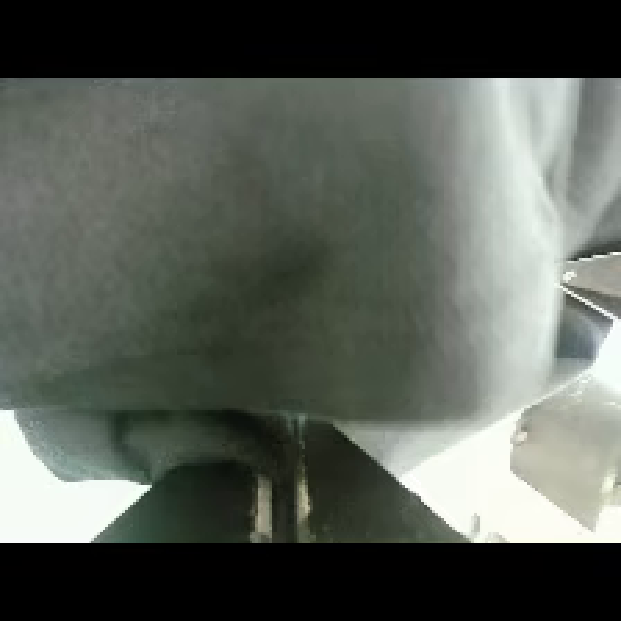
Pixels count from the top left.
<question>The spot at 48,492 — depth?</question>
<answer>19 cm, roughly.</answer>
